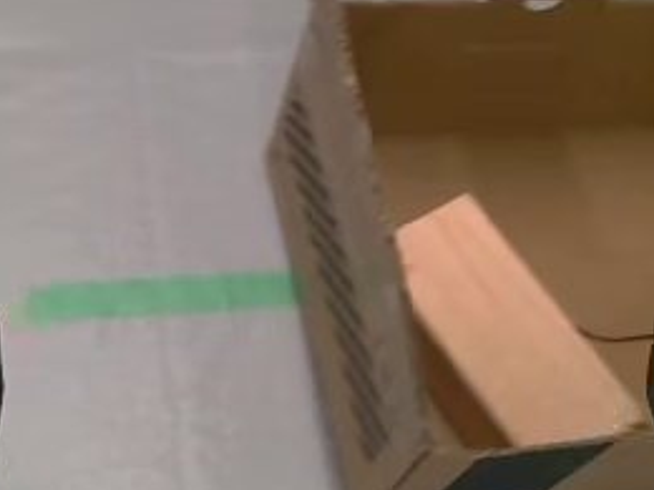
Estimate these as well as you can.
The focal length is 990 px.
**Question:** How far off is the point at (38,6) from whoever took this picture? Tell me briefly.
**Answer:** The range from the camera to the point at (38,6) is 49.0 centimeters.

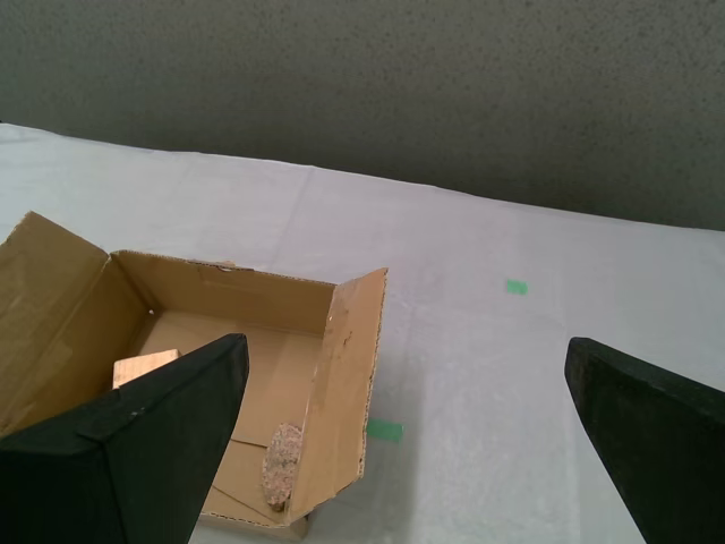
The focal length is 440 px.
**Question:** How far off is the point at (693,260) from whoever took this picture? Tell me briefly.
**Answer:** The range from the camera to the point at (693,260) is 53.3 centimeters.

